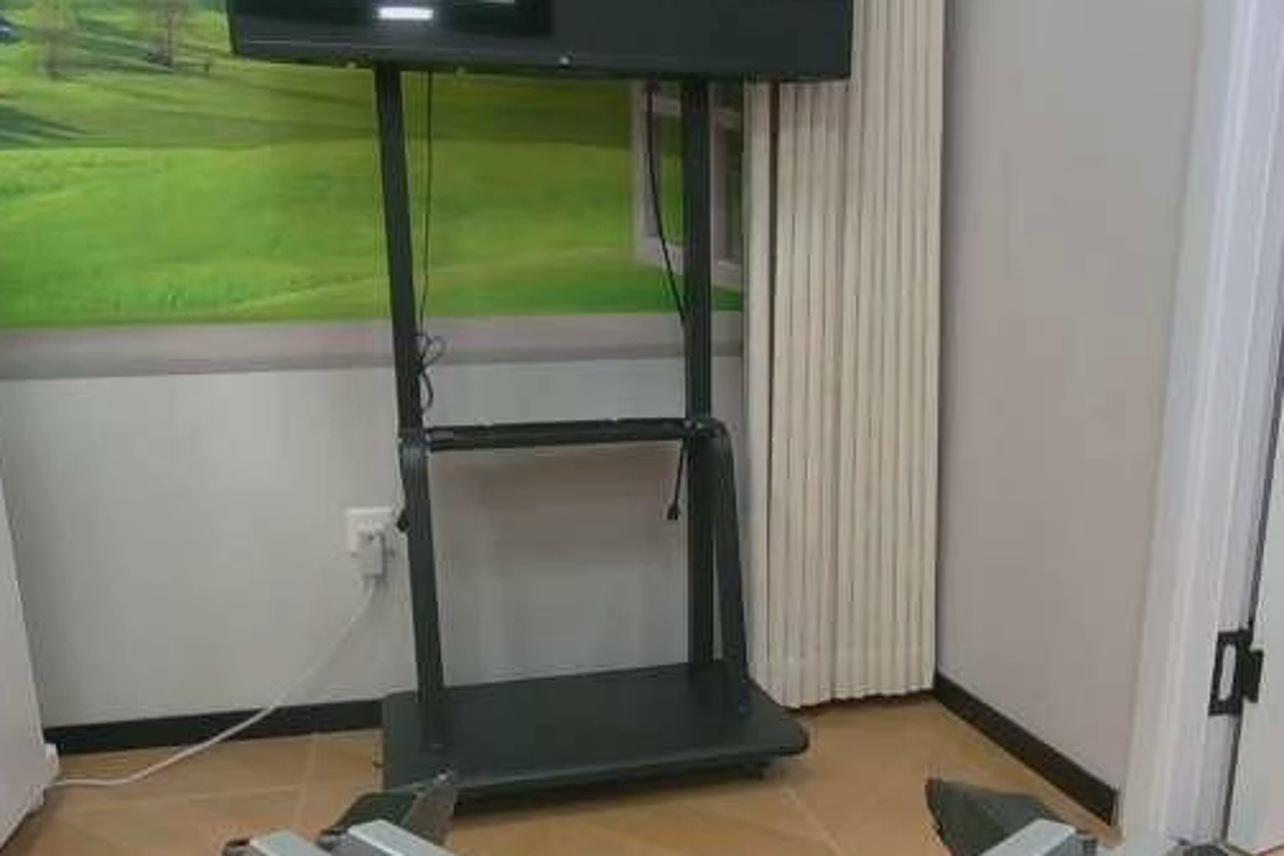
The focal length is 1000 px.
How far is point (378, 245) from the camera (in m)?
1.755
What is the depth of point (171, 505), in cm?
178.5
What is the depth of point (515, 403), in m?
1.874
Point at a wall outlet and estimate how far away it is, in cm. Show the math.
Location: (370, 523)
Edge pixels: (370, 508), (370, 577)
Span in pixels = 577 - 508 = 69 px
True span ≈ 12.8 cm
Distance from the camera = focal length * true span / span in pixels = 1000 * 12.8 / 69 = 185.5 cm
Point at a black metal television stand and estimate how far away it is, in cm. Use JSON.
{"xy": [559, 732], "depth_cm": 171.0}
